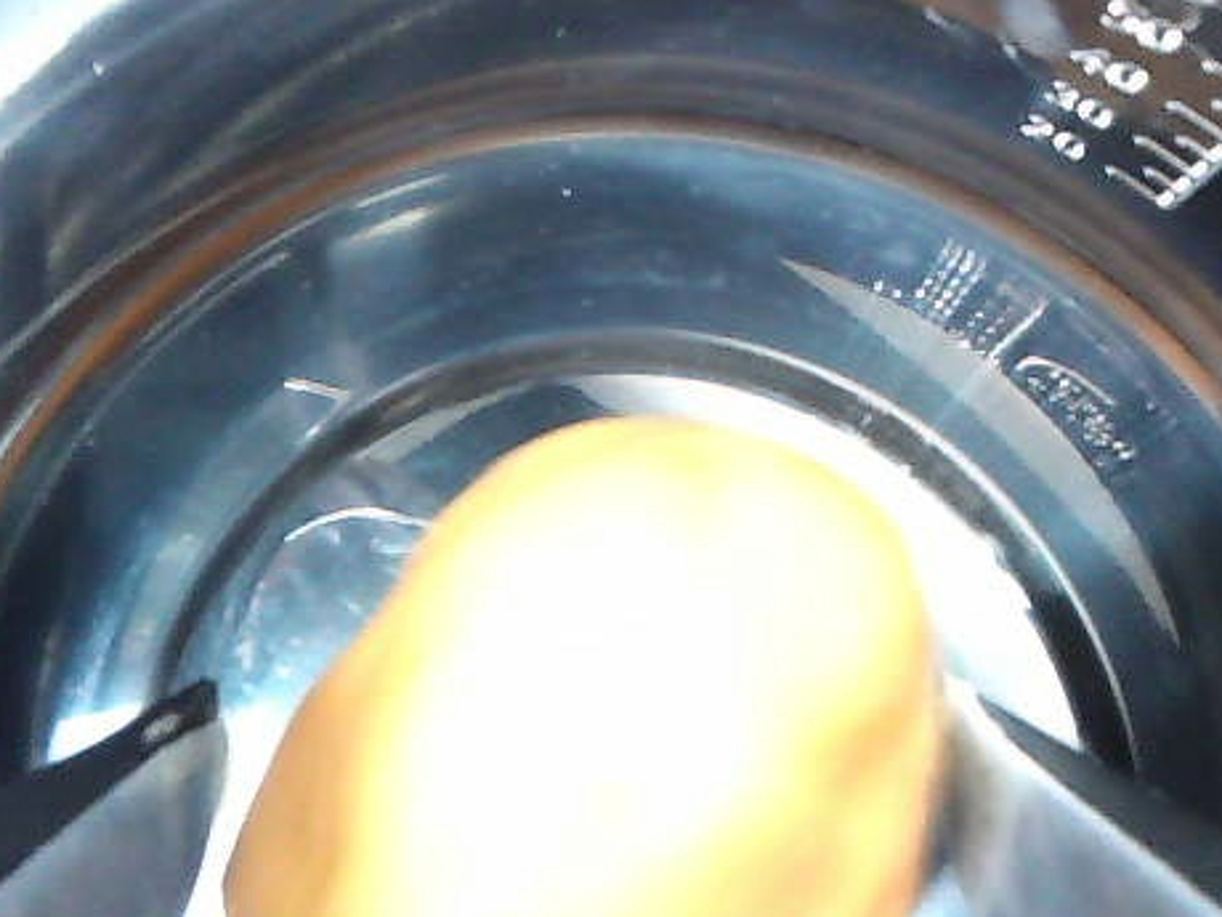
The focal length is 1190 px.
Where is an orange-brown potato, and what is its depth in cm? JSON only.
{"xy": [609, 774], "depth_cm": 9.6}
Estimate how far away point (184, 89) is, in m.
0.113
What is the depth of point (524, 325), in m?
0.160
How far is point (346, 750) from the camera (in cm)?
10.1
